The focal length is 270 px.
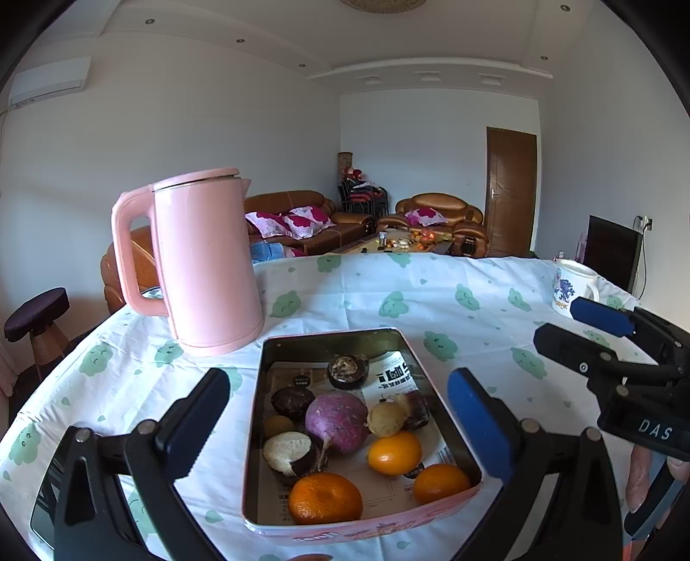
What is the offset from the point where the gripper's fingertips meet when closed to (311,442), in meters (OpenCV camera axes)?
(-0.017, 0.066, 0.030)

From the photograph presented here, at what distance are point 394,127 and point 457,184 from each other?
144.1 centimetres

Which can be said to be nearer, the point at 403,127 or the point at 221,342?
the point at 221,342

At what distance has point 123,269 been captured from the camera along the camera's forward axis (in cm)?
24.2

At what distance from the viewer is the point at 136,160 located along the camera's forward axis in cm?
156.2

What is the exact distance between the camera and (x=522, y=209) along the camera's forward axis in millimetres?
3310

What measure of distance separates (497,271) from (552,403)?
325mm

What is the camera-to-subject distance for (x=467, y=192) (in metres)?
3.649

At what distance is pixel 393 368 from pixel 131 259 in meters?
0.341

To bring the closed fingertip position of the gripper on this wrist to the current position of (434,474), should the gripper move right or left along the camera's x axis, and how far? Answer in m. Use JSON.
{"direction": "right", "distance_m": 0.065}

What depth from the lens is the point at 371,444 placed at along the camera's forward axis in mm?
196

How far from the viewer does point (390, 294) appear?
44.5 centimetres

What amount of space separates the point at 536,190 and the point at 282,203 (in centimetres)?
388.0

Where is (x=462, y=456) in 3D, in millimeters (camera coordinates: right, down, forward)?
(90, 116, 148)

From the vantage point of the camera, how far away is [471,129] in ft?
10.548

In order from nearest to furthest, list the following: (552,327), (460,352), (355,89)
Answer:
1. (552,327)
2. (460,352)
3. (355,89)

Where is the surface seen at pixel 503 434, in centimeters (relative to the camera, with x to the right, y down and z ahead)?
(5.1, 4.2, 6.1)

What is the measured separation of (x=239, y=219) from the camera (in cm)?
30.7

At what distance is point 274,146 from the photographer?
9.879 feet

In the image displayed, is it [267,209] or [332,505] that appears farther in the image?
[267,209]

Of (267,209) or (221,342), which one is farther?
(267,209)

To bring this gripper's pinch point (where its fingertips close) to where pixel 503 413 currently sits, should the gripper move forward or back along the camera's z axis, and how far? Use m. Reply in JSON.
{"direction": "back", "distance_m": 0.061}

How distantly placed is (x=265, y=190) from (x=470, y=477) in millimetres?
3415

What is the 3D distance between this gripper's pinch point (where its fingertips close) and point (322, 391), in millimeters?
144

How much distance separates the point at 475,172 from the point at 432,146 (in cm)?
81.6

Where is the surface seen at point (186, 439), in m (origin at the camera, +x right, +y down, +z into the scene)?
(-0.048, 0.046, 0.065)

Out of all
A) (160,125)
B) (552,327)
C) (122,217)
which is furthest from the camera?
(160,125)
